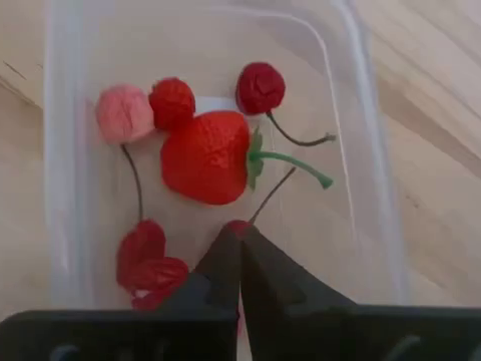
If the pink berry slides right in the image, does the sideways gap between it and the strawberry seen at [206, 158] get smaller? Answer in JSON.

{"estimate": "yes"}

Would moving the strawberry seen at [206, 158] rightward in the camera view bring it horizontally closer to the pink berry? Answer in JSON.

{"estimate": "no"}

Would the tub seen at [67, 150] appear on the left or right if this photo were shown mirrored? Answer in JSON.

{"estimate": "right"}

